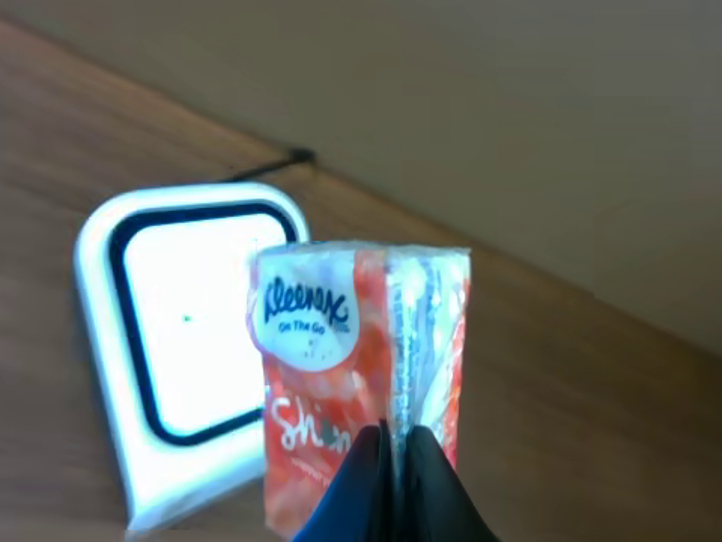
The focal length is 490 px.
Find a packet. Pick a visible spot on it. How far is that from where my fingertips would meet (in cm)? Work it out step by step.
Where the fingertips would meet: at (395, 449), depth ≈ 9.5 cm
Packet: at (357, 303), depth ≈ 9.5 cm
Forward = object depth − fingertip depth = 9.5 − 9.5 = 0.0 cm
Right of the fingertips ≈ -0.7 cm
Down from the fingertips ≈ -2.8 cm
Total distance = √(forward² + right² + down²) = √(0.0² + (-0.7)² + (-2.8)²) = 2.9 cm
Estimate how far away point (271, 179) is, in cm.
32.0
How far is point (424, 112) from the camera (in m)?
0.300
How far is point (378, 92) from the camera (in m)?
0.290
